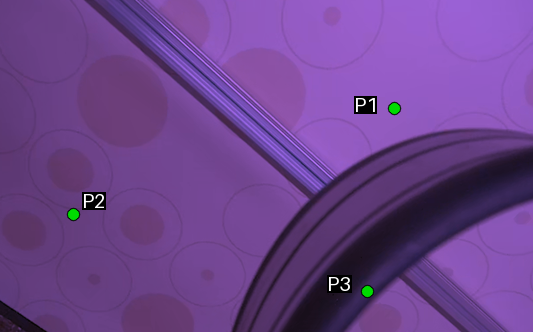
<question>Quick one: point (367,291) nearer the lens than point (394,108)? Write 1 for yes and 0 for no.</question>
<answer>1</answer>
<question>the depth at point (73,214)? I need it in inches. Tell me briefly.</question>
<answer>The depth is 22.2 inches.</answer>
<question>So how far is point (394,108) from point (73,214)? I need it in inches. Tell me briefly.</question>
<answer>Just about 16.4 inches.</answer>
